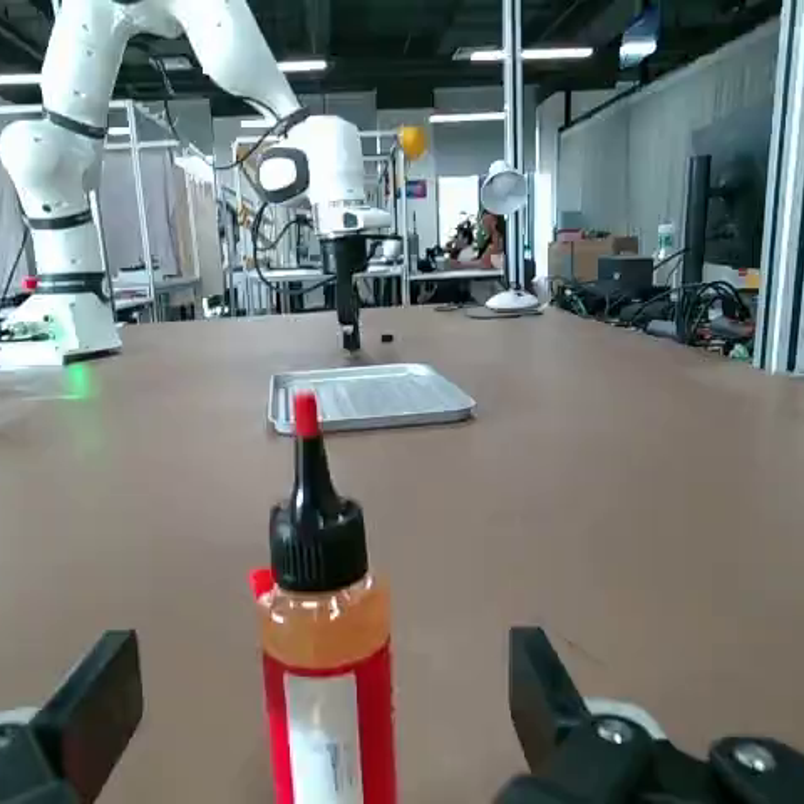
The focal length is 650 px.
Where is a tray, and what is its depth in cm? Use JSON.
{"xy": [399, 394], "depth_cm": 71.1}
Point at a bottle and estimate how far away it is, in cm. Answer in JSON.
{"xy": [324, 610], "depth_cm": 14.4}
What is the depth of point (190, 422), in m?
0.655
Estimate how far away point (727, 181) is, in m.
1.325
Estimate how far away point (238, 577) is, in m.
0.334
